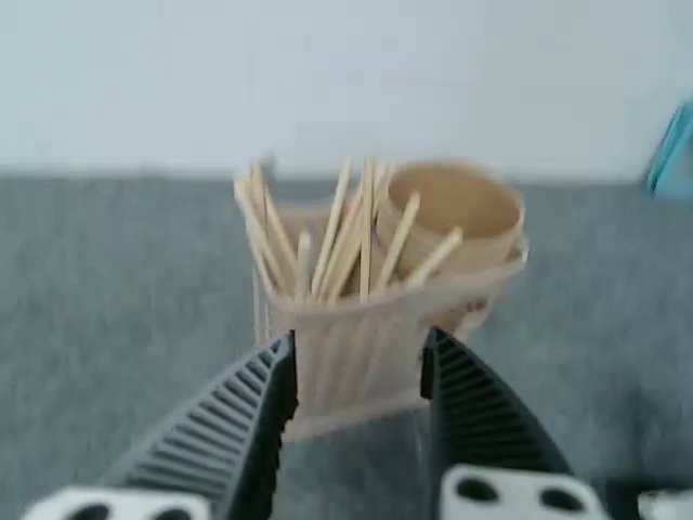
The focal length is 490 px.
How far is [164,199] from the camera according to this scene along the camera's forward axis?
449mm

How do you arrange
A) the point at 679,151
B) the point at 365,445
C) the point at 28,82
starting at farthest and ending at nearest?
the point at 679,151, the point at 28,82, the point at 365,445

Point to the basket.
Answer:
(369, 326)

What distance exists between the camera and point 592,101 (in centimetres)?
52.8

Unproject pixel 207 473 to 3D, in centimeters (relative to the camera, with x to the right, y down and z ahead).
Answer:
(-2.2, 3.4, 7.9)

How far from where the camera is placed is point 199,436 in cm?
8.6

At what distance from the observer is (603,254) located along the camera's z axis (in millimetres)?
470

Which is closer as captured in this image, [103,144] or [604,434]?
[604,434]

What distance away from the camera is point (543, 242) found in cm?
47.0

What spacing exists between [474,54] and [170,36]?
283mm

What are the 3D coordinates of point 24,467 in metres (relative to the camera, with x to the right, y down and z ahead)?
(-0.195, 0.126, 0.297)

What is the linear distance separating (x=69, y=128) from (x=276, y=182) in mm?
211

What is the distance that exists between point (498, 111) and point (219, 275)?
0.34m

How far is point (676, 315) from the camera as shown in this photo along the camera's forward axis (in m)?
0.43

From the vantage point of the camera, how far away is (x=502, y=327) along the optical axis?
401 millimetres

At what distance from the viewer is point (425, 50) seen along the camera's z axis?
47.0cm

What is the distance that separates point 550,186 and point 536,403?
257mm
